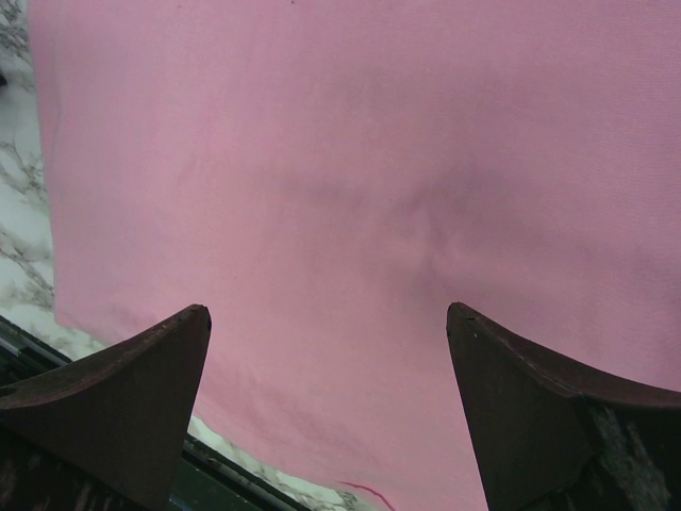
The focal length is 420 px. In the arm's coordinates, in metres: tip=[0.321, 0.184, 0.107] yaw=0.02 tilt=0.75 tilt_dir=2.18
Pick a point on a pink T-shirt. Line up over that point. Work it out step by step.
Pink T-shirt: at (325, 170)
Going straight down, the gripper lands at: (409, 254)
Error right in the image ≈ -0.050 m
Error up in the image ≈ 0.044 m
Image right, in the arm's axes = (cos(yaw), sin(yaw)) = (cos(0.02), sin(0.02)) = (1.000, 0.020)
Image up, in the arm's axes = (-sin(yaw), cos(yaw)) = (-0.020, 1.000)
Move = error right × image right + error up × image up = -0.050 × (1.000, 0.020) + 0.044 × (-0.020, 1.000) = (-0.051, 0.043) m
New position = tip + move = (0.321, 0.184) + (-0.051, 0.043) = (0.270, 0.227) m
Distance to move = √((-0.051)² + 0.043²) = 0.067 m
Lined up before moving (within 0.02 m)? 0.067 ≥ 0.02, so no
